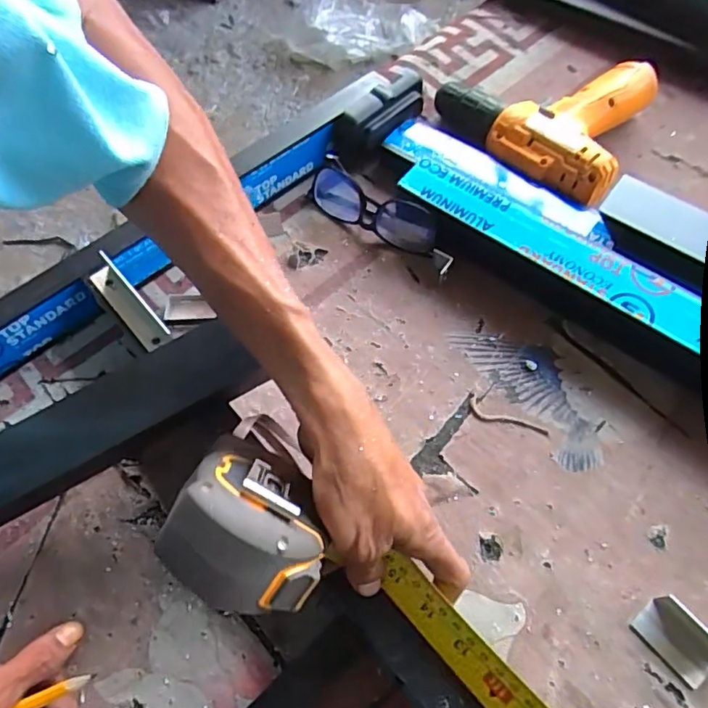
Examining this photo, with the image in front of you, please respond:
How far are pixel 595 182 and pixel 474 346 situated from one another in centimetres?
18.0

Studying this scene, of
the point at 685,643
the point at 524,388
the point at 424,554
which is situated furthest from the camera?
the point at 524,388

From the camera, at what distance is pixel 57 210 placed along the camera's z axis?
4.819 ft

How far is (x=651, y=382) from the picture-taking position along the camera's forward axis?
421 mm

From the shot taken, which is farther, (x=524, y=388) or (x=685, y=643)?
(x=524, y=388)

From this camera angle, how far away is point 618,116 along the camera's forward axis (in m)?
0.526

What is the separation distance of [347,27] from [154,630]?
172.6 cm

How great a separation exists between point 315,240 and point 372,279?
0.068 metres

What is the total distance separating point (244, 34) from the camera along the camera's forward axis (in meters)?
1.742

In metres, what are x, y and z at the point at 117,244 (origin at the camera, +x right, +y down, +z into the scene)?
(-0.195, -0.090, 0.449)

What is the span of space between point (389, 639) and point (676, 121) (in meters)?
0.556

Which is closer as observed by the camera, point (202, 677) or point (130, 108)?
point (130, 108)

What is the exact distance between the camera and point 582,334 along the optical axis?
1.466 ft

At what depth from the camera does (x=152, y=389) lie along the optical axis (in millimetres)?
368

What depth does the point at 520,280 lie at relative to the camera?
18.47 inches

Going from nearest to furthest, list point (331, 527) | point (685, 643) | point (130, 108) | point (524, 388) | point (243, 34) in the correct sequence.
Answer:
point (130, 108) → point (331, 527) → point (685, 643) → point (524, 388) → point (243, 34)

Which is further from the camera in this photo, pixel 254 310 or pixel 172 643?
pixel 172 643

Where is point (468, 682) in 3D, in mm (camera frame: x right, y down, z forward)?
(62, 178, 295)

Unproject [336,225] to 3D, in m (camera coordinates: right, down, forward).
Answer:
(-0.017, -0.120, 0.508)

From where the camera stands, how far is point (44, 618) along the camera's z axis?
0.361 m

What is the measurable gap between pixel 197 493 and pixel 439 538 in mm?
132

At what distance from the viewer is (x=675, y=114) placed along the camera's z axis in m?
0.553

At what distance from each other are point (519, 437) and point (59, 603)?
0.342 m
